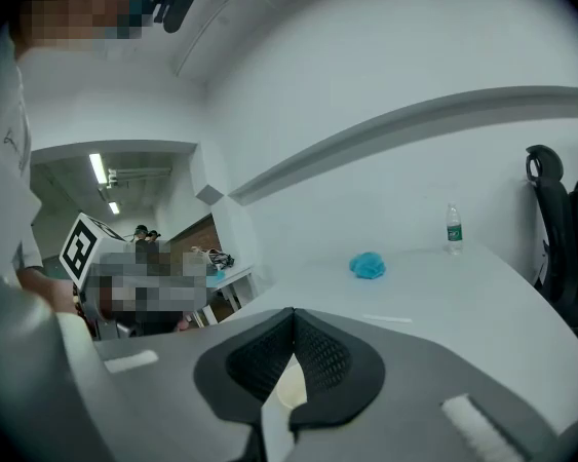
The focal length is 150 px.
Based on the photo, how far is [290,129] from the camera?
3.127ft

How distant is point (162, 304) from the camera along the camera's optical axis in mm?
117

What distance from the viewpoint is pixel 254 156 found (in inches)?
46.73

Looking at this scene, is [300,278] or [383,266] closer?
[383,266]

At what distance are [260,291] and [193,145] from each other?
1688mm

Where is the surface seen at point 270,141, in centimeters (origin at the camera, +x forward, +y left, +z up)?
(106.3, 14.1, 66.8)

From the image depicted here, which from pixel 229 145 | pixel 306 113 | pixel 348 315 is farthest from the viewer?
pixel 229 145

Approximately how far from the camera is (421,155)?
0.655 metres

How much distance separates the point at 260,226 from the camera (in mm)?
1505

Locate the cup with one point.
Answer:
(287, 381)

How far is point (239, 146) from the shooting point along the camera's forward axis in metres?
1.263

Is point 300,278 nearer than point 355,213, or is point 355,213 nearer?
point 300,278

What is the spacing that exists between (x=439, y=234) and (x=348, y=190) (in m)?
0.624

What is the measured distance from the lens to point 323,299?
527 mm

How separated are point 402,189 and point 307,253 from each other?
82.1cm

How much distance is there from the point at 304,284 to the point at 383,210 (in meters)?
0.646

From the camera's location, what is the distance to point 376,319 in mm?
334

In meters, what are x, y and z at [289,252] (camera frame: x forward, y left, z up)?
(1.355, 0.001, -0.185)
